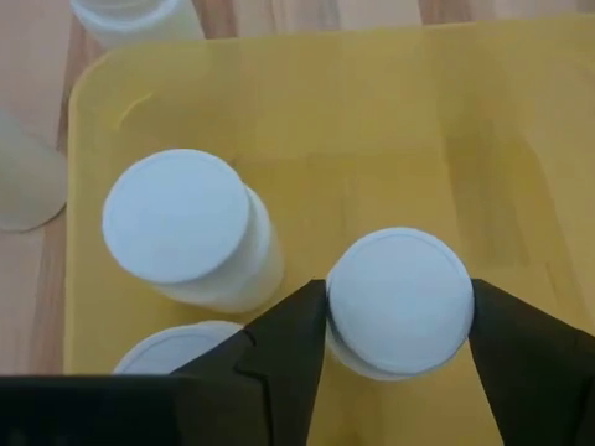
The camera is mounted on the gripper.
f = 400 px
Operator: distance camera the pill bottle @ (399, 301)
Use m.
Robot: 0.097m
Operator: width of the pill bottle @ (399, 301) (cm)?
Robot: 3.5cm
